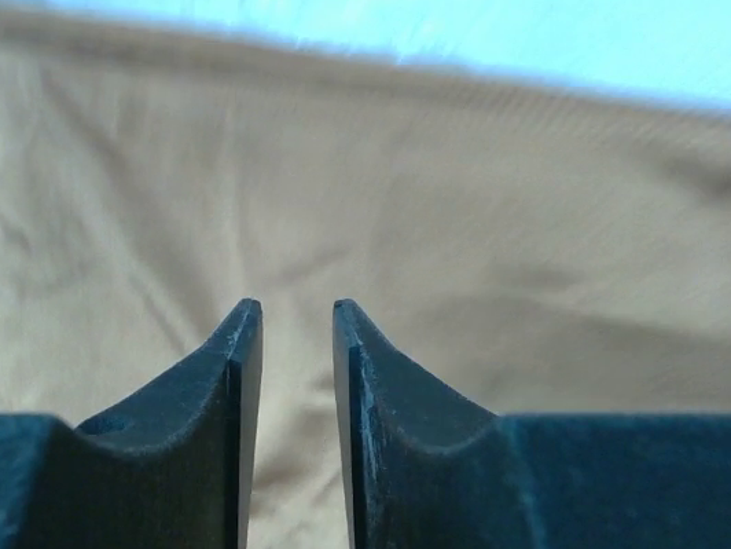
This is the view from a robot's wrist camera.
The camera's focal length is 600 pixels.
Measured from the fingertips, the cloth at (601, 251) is 3.5 in away.
